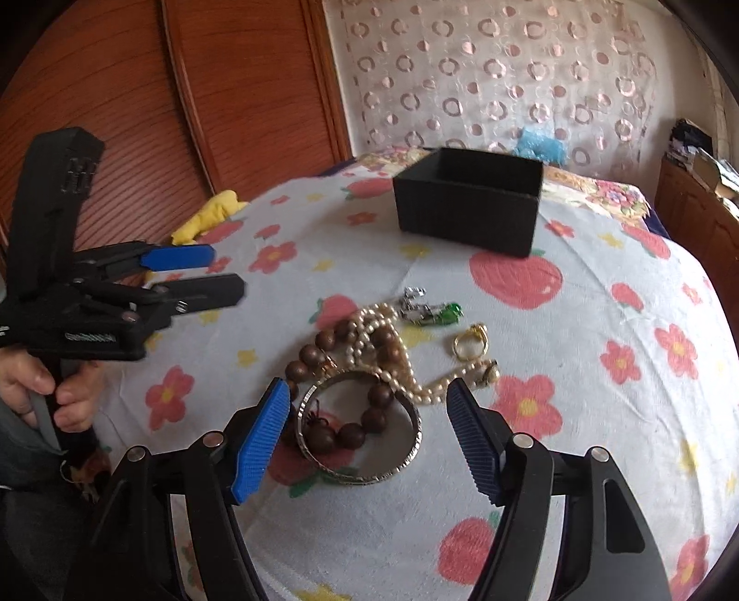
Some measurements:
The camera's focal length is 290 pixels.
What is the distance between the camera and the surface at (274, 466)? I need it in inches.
5.1 inches
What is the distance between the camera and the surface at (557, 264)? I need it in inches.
8.0 inches
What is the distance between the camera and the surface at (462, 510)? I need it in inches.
4.0 inches
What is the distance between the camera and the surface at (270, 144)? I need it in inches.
36.7 inches
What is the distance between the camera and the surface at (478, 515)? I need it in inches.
3.8 inches
